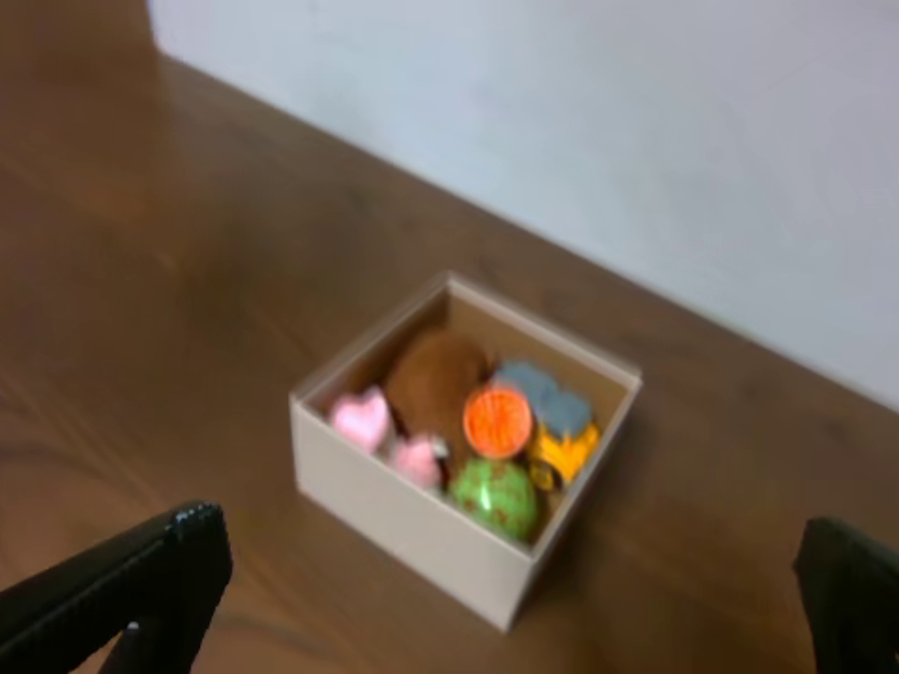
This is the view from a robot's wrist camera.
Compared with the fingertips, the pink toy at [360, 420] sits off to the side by eleven centimetres left.
